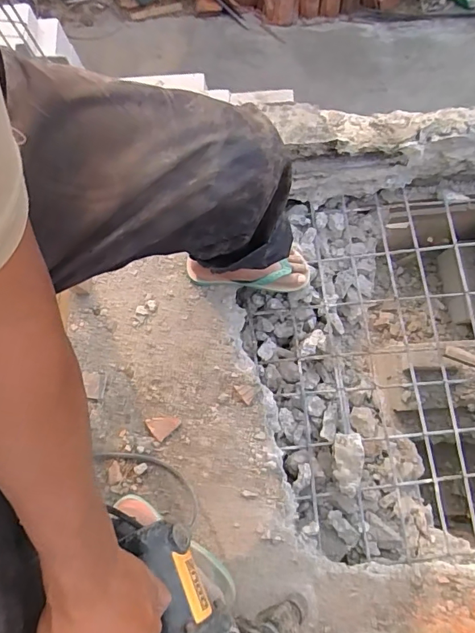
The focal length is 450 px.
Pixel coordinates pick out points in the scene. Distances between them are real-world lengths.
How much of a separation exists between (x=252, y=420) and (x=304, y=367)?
0.205 meters

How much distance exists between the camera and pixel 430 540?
3.077ft

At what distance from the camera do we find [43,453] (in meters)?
0.293

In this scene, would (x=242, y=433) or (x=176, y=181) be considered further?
(x=242, y=433)

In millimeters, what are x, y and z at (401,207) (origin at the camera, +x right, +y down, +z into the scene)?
(425, -283, 1150)

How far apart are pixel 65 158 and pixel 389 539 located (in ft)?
3.079

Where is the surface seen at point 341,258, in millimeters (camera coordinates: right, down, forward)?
(254, -143, 1092)

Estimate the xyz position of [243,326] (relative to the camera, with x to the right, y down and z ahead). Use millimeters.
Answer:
(13, 22, 1005)

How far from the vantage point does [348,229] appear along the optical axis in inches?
44.41

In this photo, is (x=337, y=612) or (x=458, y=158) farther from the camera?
(x=458, y=158)

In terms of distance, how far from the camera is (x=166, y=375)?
926mm

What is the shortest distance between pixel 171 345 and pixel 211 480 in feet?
0.917

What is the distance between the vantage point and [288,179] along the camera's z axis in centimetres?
55.6

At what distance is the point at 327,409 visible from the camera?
979 mm

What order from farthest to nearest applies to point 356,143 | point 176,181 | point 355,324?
point 355,324, point 356,143, point 176,181

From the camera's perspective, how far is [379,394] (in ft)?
3.552

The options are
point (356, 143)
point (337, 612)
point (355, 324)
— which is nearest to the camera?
point (337, 612)

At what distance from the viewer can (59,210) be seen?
1.344ft

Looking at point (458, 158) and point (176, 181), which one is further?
point (458, 158)

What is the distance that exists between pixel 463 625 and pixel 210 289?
30.40 inches

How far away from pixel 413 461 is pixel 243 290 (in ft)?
1.857

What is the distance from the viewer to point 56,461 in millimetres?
299

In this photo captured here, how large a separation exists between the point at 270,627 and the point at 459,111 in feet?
3.462
